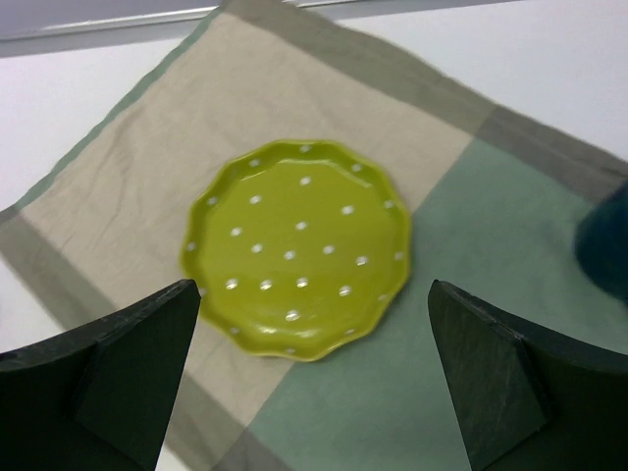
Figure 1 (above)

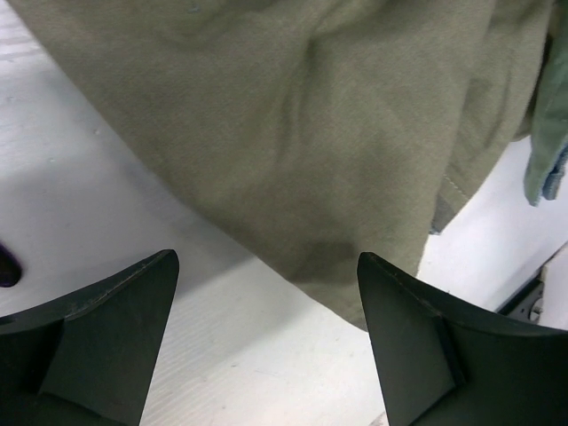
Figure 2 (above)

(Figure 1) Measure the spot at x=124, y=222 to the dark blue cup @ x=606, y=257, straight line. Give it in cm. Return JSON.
{"answer_cm": 40.0}
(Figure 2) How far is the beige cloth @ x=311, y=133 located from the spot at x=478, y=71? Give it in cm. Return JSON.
{"answer_cm": 7.1}
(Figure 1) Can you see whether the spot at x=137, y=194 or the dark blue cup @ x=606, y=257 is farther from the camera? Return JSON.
{"answer": "spot at x=137, y=194"}
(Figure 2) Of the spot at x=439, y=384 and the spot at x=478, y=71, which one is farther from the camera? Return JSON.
{"answer": "spot at x=478, y=71"}
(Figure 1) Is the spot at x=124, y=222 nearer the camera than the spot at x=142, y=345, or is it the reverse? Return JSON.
{"answer": "spot at x=142, y=345"}
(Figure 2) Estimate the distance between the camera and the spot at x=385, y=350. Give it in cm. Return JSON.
{"answer_cm": 11.2}
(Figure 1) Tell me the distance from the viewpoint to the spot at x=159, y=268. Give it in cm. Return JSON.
{"answer_cm": 34.9}
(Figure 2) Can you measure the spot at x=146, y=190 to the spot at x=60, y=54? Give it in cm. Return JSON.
{"answer_cm": 5.3}
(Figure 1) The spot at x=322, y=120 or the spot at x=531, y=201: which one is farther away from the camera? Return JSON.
{"answer": "spot at x=322, y=120"}
